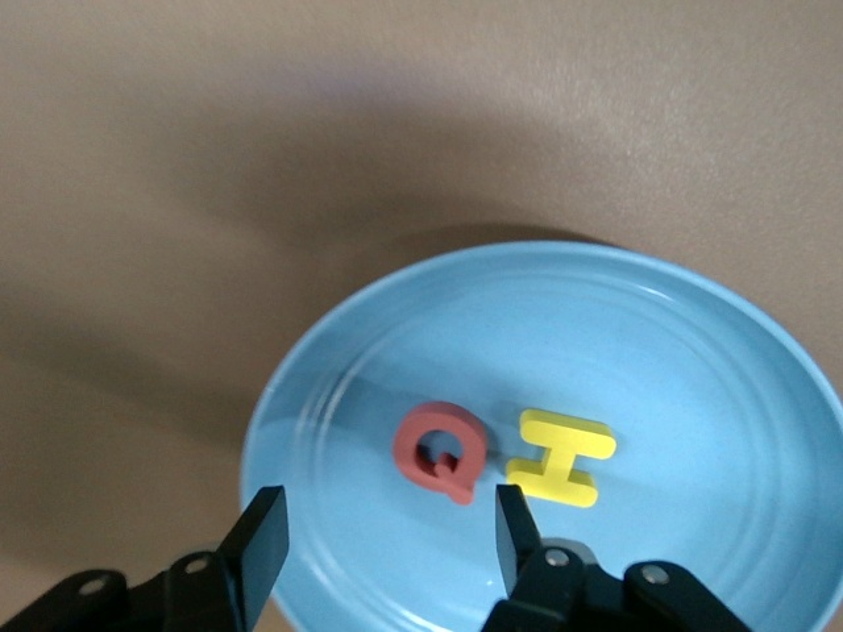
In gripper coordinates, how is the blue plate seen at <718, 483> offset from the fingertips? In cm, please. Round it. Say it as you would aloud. Eleven centimetres to the right, then zero centimetres up, then one centimetre forward.
